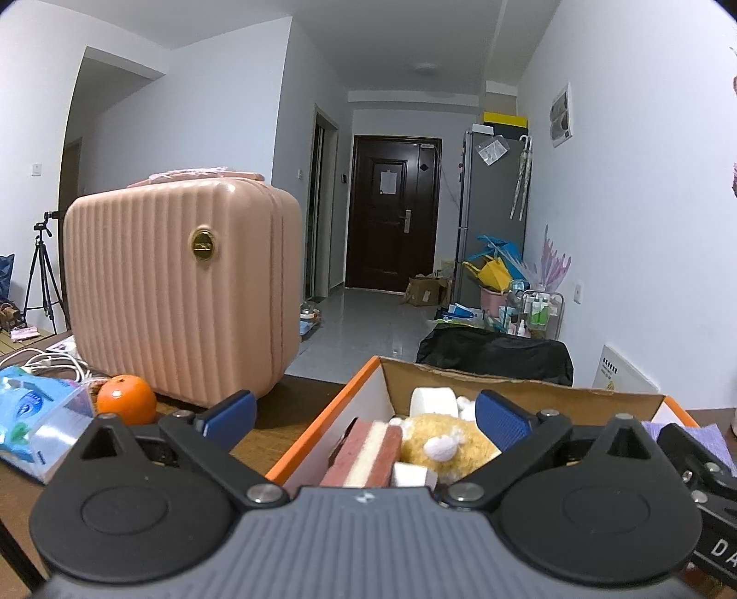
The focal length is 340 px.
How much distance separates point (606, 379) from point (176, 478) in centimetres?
141.3

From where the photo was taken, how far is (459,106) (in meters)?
3.754

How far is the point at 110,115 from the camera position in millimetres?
2548

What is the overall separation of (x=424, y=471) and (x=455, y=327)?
3.010 feet

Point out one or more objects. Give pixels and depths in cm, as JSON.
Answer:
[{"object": "red-and-cream layered sponge block", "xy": [371, 449], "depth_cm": 19.5}, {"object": "yellow plush toy", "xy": [449, 445], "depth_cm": 21.7}, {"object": "pink suitcase", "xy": [180, 290], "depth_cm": 28.8}, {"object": "white roll", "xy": [431, 402], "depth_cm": 28.1}, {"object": "orange-rimmed cardboard box", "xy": [521, 392], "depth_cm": 30.7}]

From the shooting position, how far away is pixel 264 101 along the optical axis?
2.284 meters

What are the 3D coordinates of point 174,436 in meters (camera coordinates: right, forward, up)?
(-0.051, 0.077, -0.034)

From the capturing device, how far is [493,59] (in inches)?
94.23

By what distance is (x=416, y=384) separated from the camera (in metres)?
0.338

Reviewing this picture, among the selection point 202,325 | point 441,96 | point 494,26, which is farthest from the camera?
point 441,96

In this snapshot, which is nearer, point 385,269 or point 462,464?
point 462,464

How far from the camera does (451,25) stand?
2101 mm

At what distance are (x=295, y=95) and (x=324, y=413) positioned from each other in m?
3.026

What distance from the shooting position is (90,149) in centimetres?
268.1

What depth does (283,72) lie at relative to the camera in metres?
2.224

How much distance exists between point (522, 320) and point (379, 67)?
317.2 cm

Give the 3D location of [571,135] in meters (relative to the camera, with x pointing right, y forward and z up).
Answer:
(1.159, 1.521, 0.978)

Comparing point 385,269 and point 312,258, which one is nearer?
point 312,258
